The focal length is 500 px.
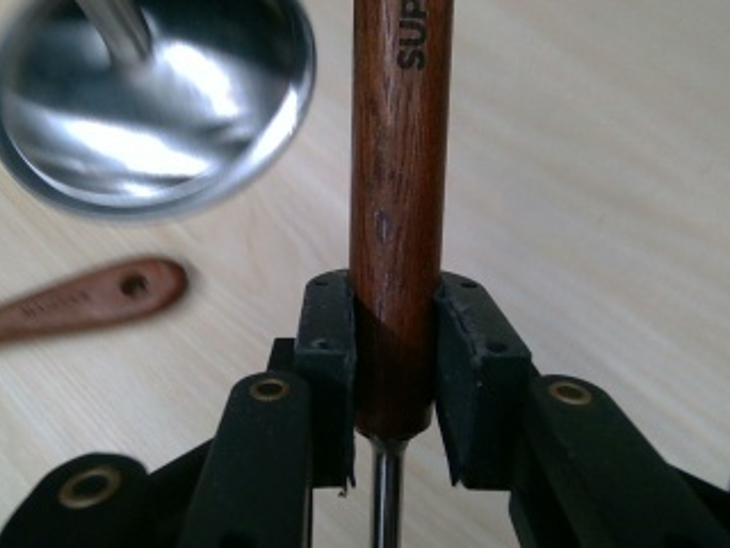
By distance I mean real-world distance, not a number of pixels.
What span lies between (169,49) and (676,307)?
23.1 cm

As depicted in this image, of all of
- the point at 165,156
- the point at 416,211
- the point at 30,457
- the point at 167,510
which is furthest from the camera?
the point at 165,156

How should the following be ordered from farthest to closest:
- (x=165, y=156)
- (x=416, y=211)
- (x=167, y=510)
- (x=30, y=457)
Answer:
(x=165, y=156) → (x=30, y=457) → (x=416, y=211) → (x=167, y=510)

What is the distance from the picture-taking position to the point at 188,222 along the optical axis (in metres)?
0.199

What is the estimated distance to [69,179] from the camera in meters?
0.201

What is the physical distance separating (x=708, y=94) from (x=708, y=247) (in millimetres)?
69

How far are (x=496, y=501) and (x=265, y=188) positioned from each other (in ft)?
0.476

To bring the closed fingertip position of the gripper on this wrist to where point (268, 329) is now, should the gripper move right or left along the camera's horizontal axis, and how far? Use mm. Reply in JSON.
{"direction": "left", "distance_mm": 40}

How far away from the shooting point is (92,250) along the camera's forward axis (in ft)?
0.641

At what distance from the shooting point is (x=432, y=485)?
172mm

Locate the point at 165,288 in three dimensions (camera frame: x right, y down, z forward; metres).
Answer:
(-0.073, 0.005, 0.179)

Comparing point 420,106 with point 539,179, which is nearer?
point 420,106

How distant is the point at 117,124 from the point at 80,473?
0.620ft

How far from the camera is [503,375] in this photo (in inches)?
2.80

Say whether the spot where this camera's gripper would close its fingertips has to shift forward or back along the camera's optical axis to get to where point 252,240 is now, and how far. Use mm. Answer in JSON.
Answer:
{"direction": "forward", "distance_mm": 84}

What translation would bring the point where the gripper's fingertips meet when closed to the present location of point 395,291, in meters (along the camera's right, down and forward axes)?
(0.002, -0.004, -0.028)

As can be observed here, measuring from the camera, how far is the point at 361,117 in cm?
8.1

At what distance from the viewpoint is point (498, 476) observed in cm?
7.5

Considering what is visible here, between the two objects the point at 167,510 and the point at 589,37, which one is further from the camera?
the point at 589,37

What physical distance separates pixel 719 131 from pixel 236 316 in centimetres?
21.0

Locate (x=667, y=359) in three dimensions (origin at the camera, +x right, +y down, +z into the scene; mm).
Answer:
(109, 31, 184)

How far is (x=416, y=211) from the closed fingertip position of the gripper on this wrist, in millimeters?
35

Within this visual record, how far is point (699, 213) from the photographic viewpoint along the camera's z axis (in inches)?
7.84

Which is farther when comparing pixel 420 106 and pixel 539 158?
pixel 539 158

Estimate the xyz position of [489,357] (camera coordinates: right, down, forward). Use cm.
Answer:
(1.7, 1.2, 7.1)

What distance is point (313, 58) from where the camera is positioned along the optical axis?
219mm

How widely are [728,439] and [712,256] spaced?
67mm
